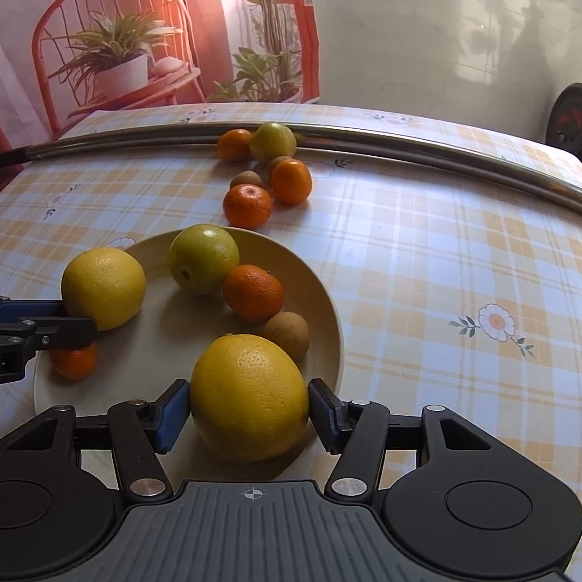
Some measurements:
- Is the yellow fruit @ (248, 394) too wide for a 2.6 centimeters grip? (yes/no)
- yes
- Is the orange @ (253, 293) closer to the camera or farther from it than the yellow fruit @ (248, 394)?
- farther
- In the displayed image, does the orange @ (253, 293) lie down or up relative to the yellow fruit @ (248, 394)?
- up
